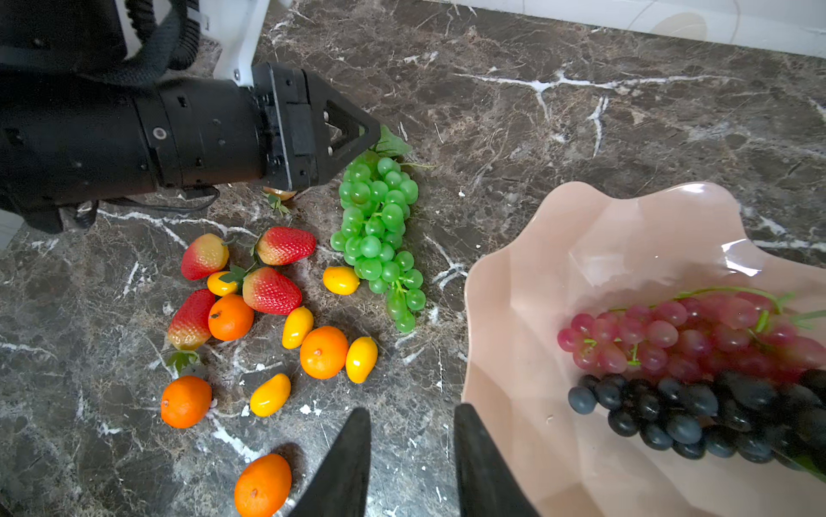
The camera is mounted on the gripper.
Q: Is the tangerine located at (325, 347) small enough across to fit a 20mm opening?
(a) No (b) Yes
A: a
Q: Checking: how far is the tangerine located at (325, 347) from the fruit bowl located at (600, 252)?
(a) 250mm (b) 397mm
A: a
